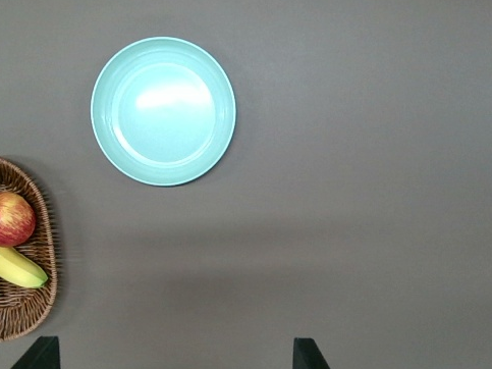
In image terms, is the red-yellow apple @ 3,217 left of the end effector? yes
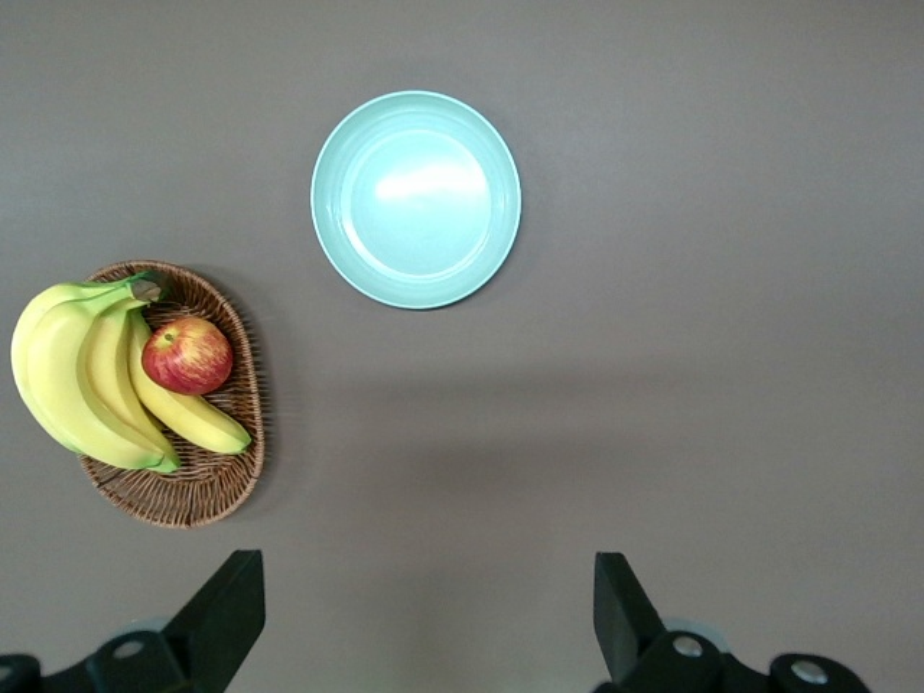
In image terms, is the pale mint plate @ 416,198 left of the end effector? yes
